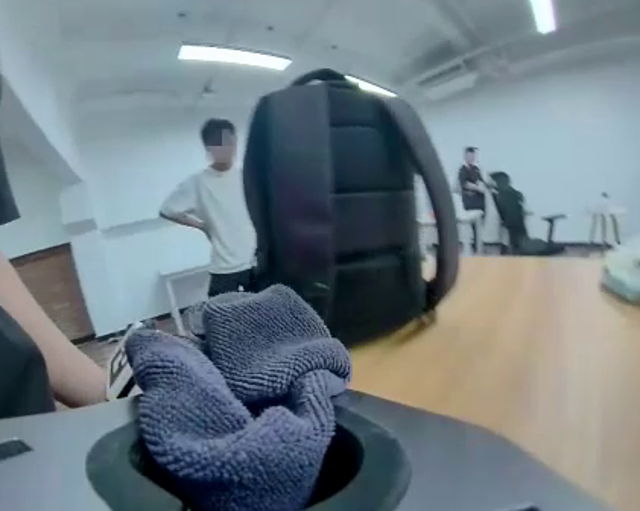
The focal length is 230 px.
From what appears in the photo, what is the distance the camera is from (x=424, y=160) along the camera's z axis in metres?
0.31

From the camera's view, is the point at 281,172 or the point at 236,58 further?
the point at 236,58

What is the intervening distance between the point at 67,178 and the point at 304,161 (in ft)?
10.28

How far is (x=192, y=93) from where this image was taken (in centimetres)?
260.1

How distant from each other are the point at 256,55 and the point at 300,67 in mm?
1315

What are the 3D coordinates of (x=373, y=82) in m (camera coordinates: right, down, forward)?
(0.926, -2.539, 3.119)

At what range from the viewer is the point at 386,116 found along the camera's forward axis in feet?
1.01

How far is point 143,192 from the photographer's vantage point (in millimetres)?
2421

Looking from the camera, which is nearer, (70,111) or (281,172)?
(281,172)

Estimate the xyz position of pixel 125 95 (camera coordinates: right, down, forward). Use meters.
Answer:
(-2.412, -2.265, 2.003)

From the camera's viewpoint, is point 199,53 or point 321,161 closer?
point 321,161

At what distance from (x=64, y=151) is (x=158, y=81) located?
1.58 m

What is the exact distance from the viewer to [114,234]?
2.21 metres

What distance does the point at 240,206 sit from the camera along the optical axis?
1203mm

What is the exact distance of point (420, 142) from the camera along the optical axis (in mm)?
311

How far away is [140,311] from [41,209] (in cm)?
196.6

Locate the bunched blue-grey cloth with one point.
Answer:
[240,405]

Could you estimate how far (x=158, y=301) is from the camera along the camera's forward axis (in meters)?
2.63
